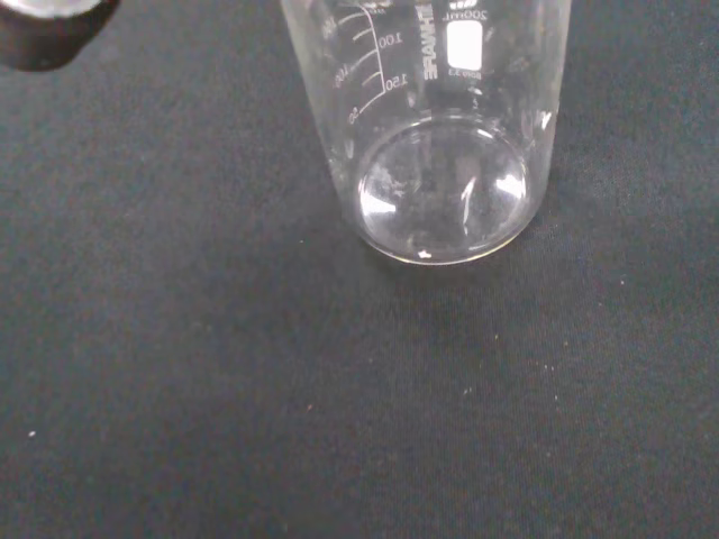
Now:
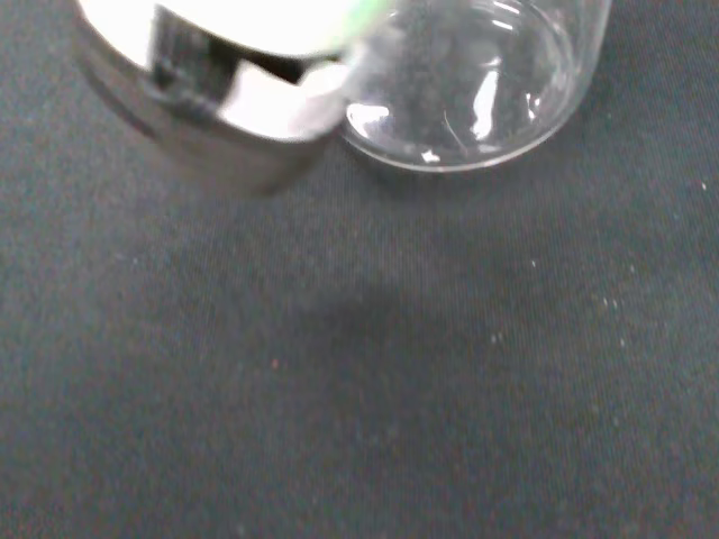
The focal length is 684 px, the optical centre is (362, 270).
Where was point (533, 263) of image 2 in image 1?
[496, 336]
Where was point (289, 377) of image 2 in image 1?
[319, 418]
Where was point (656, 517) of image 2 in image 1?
[571, 522]
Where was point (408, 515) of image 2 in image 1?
[401, 518]
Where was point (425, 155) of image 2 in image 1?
[420, 253]
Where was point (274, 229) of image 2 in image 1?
[309, 306]
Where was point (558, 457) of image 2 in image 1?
[507, 479]
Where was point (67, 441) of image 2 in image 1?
[163, 460]
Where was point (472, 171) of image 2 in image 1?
[456, 265]
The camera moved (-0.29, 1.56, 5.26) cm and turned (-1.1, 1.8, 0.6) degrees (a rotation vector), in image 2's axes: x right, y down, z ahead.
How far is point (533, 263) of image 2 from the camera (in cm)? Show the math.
Match in image 1: (496, 336)
Lens distortion: small
Without the rotation = (496, 336) rotated by (1.1, -1.8, -0.6) degrees = (474, 321)
Shift in x = 474 - 533 = -59 px
Pixels from centre = 474 - 362 = 112 px
Depth = (focal length * move right - pixels from centre * move ahead) / shift = (684 * (-0.29) - 112 * 5.26) / (-59) = (-198.36 - 589.12) / (-59) = -787.48 / (-59) = 13.3 cm
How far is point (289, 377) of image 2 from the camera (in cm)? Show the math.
Match in image 1: (319, 418)
Lens distortion: small
Without the rotation = (319, 418) rotated by (1.1, -1.8, -0.6) degrees = (299, 405)
Shift in y = 405 - 377 = 28 px
Pixels from centre = 405 - 270 = 135 px
Depth = (focal length * move down - pixels from centre * move ahead) / shift = (684 * 1.56 - 135 * 5.26) / 28 = (1067.04 - 710.1) / 28 = 356.94 / 28 = 12.7 cm
